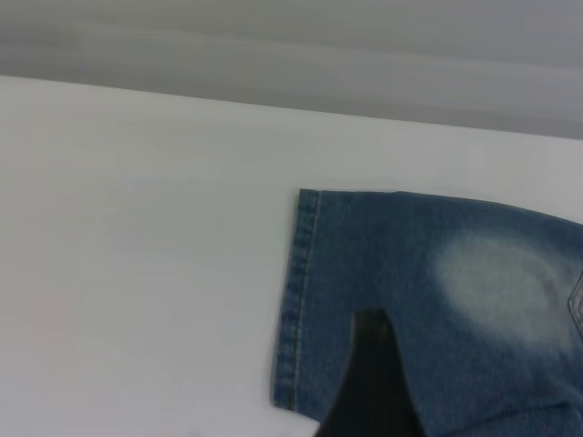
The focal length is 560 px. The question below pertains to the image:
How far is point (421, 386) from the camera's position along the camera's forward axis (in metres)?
0.413

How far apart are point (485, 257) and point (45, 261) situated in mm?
353

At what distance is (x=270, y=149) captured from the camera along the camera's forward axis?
50.7cm

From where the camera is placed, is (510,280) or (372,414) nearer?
(372,414)

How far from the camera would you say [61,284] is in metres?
0.409

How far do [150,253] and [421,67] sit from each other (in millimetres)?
325

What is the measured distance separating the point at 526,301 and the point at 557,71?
257 mm

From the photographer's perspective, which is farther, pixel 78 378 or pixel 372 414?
pixel 78 378

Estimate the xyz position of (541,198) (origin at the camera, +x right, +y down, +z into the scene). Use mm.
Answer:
(234, -26, 539)

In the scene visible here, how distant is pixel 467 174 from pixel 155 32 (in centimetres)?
32.2

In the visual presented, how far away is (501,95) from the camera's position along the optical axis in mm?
599

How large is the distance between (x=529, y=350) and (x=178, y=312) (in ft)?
0.894

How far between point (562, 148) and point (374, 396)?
564 mm

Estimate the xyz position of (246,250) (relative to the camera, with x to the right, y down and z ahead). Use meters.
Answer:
(-0.041, 0.021, 0.451)

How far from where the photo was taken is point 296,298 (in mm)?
436

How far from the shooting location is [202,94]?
586mm

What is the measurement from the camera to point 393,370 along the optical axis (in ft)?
0.327

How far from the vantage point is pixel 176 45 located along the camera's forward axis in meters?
0.536

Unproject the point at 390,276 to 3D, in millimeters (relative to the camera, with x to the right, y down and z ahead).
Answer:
(76, 42, 455)

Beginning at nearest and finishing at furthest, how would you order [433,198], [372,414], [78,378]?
[372,414] → [78,378] → [433,198]

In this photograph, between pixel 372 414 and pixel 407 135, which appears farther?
pixel 407 135

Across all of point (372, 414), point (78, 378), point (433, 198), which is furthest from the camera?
point (433, 198)

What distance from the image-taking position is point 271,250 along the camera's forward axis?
454mm
